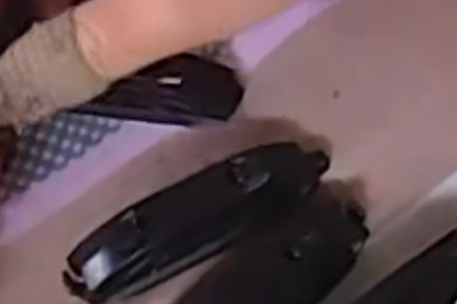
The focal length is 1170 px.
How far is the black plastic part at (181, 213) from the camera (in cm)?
33.5
